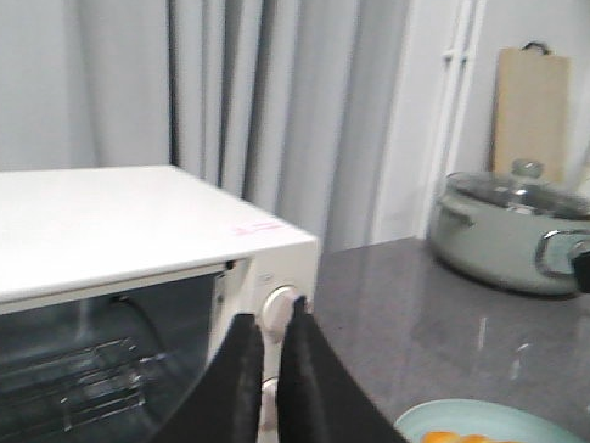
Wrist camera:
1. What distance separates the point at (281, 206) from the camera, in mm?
924mm
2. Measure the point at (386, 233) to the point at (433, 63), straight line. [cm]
30.4cm
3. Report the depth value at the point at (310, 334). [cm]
10.3cm
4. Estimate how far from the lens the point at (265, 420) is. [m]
0.097m
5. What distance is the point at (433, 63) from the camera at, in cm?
102.2cm
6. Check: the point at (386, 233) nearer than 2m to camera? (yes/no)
Yes
